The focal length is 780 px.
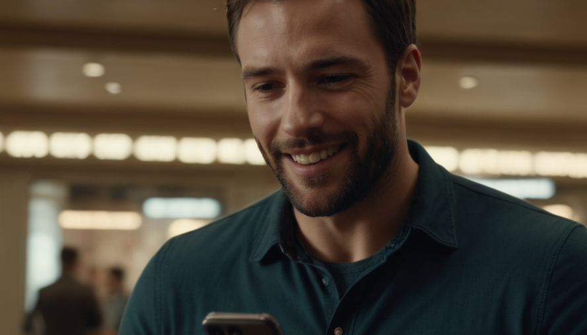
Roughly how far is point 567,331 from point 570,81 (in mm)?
5765

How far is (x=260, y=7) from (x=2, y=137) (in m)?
6.91

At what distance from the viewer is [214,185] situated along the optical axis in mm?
8102

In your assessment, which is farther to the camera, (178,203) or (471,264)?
(178,203)

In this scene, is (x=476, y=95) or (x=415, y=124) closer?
(x=476, y=95)

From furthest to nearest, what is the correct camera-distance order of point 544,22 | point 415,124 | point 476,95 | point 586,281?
1. point 415,124
2. point 476,95
3. point 544,22
4. point 586,281

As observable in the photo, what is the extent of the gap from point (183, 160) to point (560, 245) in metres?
6.99

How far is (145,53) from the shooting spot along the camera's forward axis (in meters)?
5.52

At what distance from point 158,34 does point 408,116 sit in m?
3.63

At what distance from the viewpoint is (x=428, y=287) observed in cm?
111

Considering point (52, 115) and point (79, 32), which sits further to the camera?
point (52, 115)

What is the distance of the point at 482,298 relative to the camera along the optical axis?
1.07m

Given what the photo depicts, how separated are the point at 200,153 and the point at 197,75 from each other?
1779mm

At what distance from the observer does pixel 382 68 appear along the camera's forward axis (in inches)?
45.9

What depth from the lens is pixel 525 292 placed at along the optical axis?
106 cm

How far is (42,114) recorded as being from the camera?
7726mm

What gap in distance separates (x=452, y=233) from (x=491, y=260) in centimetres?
7

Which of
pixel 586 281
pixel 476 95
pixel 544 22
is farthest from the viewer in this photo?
pixel 476 95

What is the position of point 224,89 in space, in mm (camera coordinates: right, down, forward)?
(-608, -690, 6871)

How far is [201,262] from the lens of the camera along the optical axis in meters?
1.27

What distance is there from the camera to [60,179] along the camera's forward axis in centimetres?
777

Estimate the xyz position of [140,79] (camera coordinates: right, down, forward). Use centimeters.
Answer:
(-125, -72, 642)

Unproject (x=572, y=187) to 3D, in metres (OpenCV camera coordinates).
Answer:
(3.10, 0.22, 8.65)
